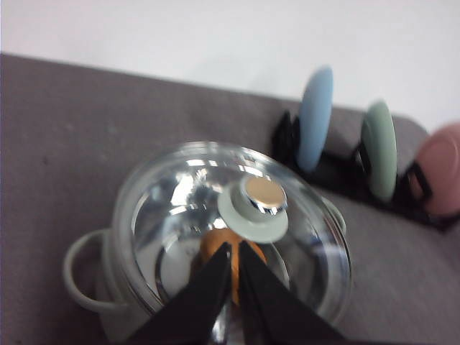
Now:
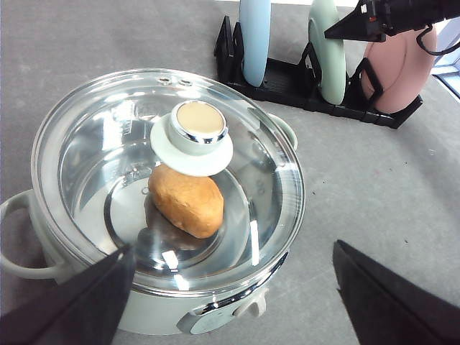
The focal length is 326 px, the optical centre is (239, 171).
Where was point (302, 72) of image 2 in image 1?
[352, 166]
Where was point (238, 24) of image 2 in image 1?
[297, 119]
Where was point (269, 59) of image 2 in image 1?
[323, 150]
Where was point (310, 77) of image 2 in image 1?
[360, 172]
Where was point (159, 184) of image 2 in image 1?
[212, 244]
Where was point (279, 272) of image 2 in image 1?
out of view
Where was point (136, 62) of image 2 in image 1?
[203, 138]
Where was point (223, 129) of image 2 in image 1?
[283, 202]
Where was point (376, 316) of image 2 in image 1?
on the gripper
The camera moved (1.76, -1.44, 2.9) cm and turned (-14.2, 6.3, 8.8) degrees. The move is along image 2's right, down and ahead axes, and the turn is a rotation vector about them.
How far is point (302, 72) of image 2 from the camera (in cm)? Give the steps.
In image 1: (352, 166)
Lens distortion: small
Corrected for the turn = (352, 166) rotated by (14.2, -6.3, -8.8) degrees = (309, 70)
Shift in x = 309 - 302 = 7 px, too small to triangulate
Estimated depth ≈ 68.7 cm
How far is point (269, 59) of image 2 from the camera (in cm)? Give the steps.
In image 1: (323, 150)
Lens distortion: small
Corrected for the turn = (323, 150) rotated by (14.2, -6.3, -8.8) degrees = (278, 57)
Shift in x = 278 - 269 = 9 px, too small to triangulate
Estimated depth ≈ 67.1 cm
